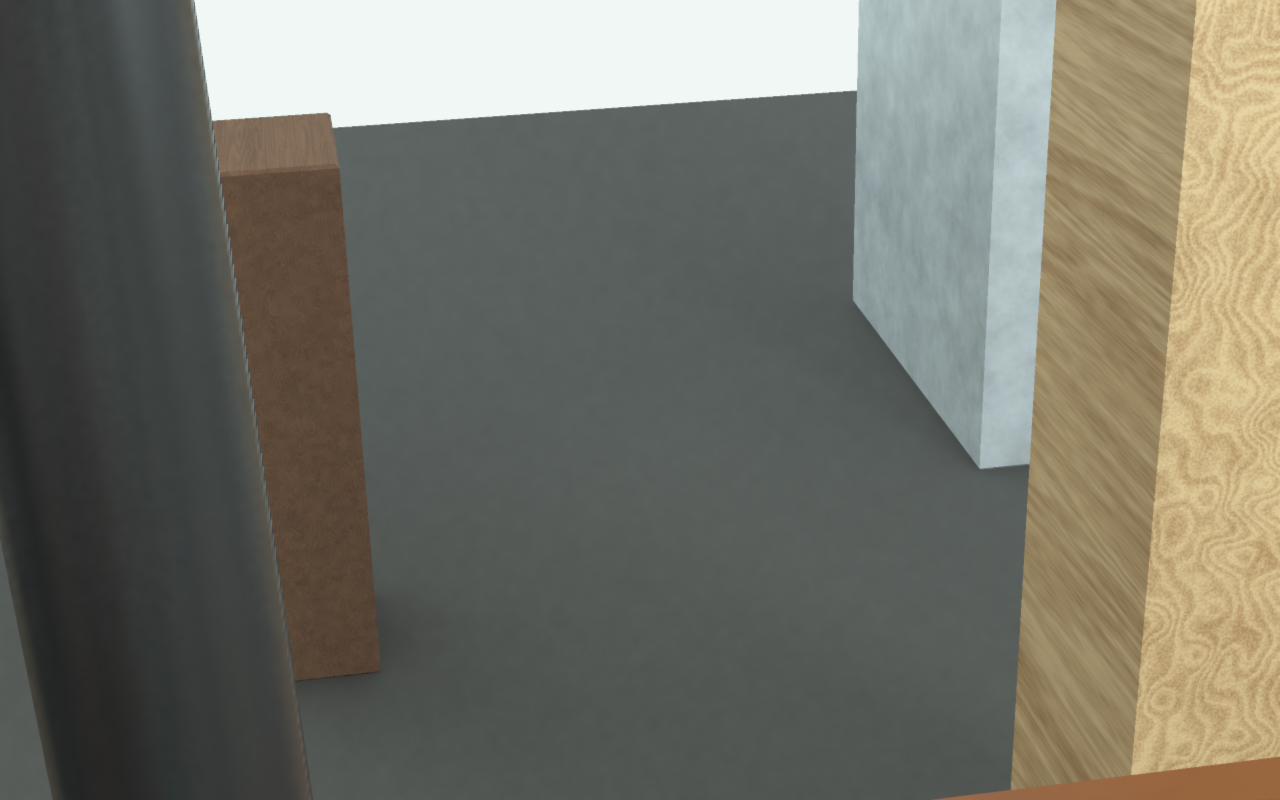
**I'd like the distance from the camera to the spot at (x=380, y=758). Answer in a sentence.**
From the lens, the spot at (x=380, y=758) is about 2.30 meters away.

**How much distance separates the camera from the spot at (x=219, y=717)? Answer in a sentence.**
Measured from the camera, the spot at (x=219, y=717) is 0.38 meters away.

**Taking depth into account, what's the distance between the spot at (x=281, y=491) and the spot at (x=219, y=717)? Answer in a sentence.**
distance from the spot at (x=281, y=491) to the spot at (x=219, y=717) is roughly 1.99 meters

